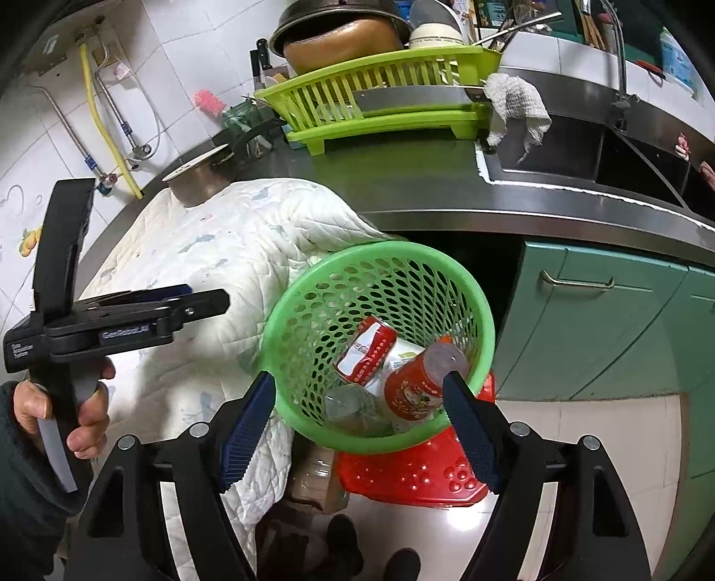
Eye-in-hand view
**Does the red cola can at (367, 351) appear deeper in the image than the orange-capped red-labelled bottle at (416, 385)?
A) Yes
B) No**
A) Yes

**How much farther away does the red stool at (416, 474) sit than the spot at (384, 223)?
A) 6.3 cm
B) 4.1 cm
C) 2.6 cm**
A) 6.3 cm

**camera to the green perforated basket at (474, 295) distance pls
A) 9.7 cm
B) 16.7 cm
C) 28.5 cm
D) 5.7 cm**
C) 28.5 cm

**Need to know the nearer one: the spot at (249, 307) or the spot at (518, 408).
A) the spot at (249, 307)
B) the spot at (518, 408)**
A) the spot at (249, 307)

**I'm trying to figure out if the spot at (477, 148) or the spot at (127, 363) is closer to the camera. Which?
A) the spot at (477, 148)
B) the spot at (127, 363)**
B) the spot at (127, 363)

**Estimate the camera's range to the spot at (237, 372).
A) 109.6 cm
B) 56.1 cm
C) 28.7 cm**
C) 28.7 cm

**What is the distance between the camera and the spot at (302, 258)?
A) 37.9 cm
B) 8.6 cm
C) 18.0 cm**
A) 37.9 cm

